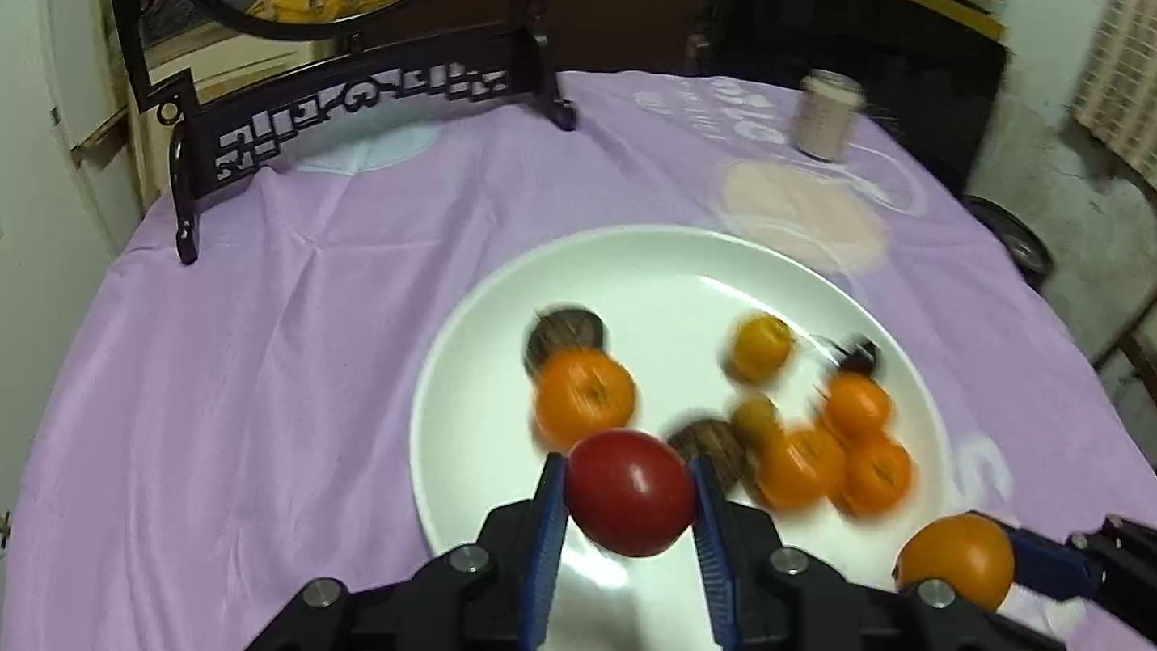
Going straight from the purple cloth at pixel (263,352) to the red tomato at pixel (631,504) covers 24.8 centimetres.
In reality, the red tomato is 2.9 centimetres wide.
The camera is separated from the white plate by 23.9 centimetres.
